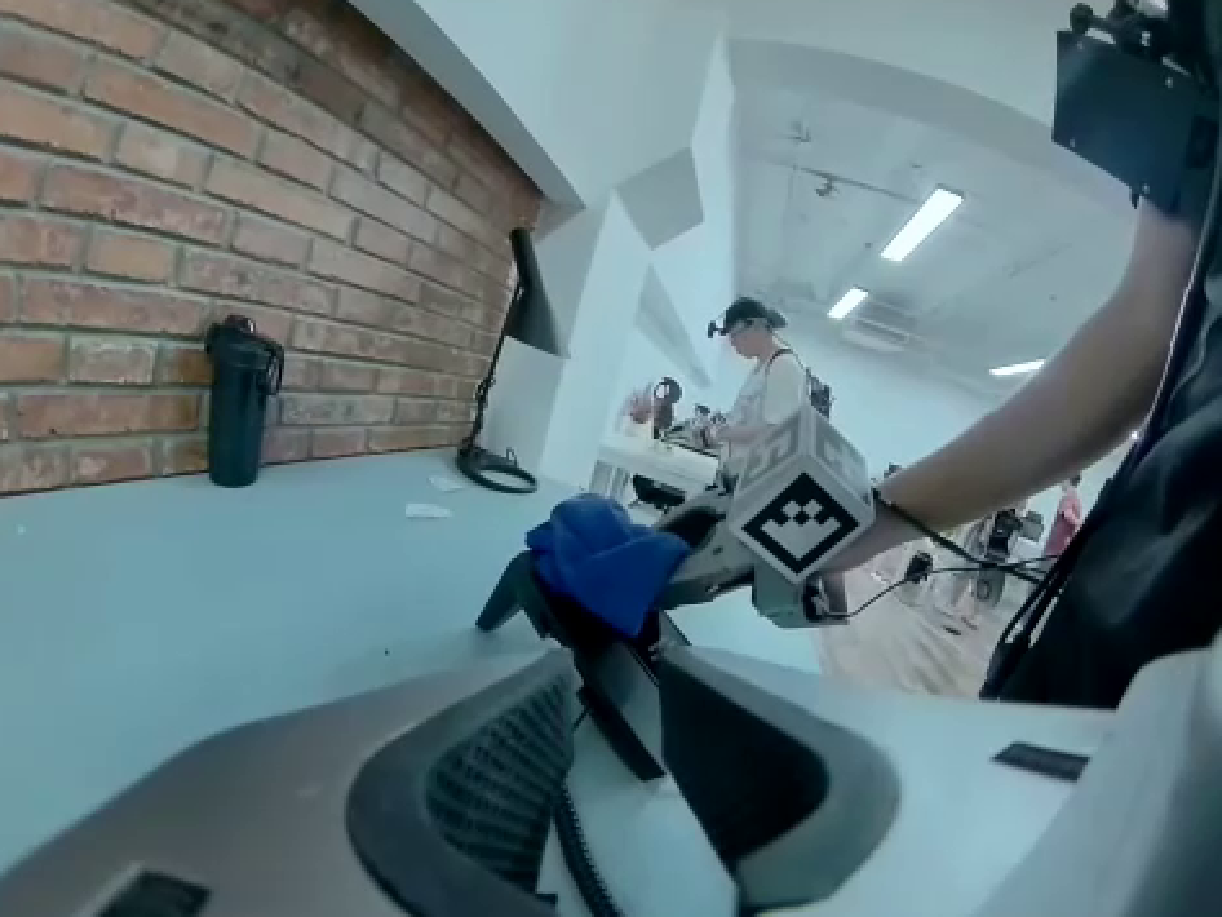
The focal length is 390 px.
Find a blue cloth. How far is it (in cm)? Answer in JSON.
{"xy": [603, 561], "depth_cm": 29.3}
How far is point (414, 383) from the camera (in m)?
0.736
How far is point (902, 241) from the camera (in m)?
2.629
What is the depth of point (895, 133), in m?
1.794
